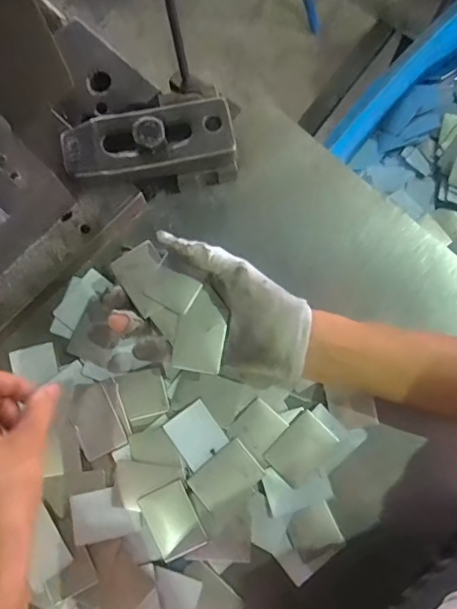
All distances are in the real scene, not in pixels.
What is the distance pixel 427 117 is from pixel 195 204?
1.290 feet

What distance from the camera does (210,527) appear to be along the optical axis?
350mm

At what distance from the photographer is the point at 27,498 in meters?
0.26

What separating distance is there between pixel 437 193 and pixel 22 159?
50.6 cm

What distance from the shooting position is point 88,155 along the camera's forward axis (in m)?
0.38

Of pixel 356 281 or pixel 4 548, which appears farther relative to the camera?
pixel 356 281

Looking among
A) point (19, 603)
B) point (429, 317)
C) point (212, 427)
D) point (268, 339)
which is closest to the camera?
point (19, 603)

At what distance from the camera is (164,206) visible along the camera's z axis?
1.332 ft

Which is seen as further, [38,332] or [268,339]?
[38,332]

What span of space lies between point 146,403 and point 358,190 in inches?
9.75

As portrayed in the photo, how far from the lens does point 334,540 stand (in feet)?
1.17

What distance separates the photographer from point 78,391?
371 mm

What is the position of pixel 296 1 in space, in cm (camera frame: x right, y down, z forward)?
(18.5, -82.1, 132.4)

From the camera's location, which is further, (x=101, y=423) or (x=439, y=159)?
(x=439, y=159)

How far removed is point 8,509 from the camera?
25.2 cm

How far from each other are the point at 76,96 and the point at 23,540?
0.35 m

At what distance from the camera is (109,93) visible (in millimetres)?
431

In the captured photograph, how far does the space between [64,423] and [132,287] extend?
0.383 ft

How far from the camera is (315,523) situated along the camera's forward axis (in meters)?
0.36

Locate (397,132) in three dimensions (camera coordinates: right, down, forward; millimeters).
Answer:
(226, -230, 652)

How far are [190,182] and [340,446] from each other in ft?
0.79

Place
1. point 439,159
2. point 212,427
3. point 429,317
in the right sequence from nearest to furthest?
1. point 212,427
2. point 429,317
3. point 439,159

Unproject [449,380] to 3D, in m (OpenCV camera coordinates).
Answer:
(0.142, 0.049, 0.313)
